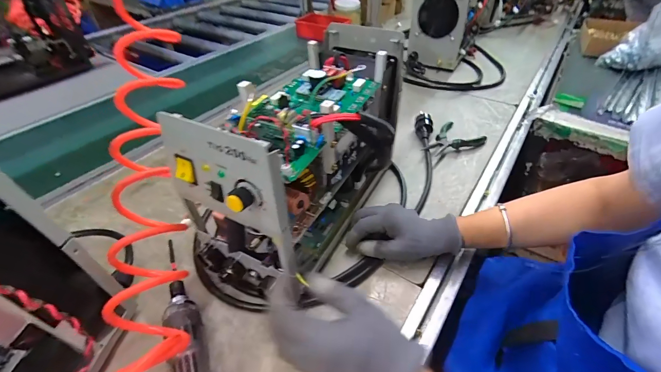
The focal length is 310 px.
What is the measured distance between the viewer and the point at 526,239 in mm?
398

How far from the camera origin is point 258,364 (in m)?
0.35

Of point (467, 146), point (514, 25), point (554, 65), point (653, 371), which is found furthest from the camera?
point (514, 25)

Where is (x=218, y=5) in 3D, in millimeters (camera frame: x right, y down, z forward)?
(-619, -1001, 1694)

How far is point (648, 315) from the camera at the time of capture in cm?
23.2

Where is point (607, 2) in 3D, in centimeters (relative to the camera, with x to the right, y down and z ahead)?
(114.2, -75.4, 125.9)

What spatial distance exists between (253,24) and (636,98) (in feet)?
4.61

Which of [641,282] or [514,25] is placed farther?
[514,25]

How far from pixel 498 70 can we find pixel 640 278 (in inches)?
31.20

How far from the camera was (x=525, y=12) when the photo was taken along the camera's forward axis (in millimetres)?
1197

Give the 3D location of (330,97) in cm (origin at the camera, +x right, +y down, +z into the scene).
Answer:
(0.0, -11.9, 41.2)

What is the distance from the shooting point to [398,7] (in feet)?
4.28

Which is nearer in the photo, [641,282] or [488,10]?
[641,282]

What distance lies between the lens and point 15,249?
0.28 m

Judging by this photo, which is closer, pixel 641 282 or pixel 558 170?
pixel 641 282

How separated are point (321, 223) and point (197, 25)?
4.878 ft

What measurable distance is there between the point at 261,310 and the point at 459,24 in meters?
0.87

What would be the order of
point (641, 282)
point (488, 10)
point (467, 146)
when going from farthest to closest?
point (488, 10) → point (467, 146) → point (641, 282)

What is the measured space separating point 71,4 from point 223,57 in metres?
0.50

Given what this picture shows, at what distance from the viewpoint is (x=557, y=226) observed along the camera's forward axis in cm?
38.3

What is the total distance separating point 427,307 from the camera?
39.9cm

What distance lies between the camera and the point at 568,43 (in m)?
1.06

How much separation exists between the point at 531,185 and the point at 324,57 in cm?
88.2
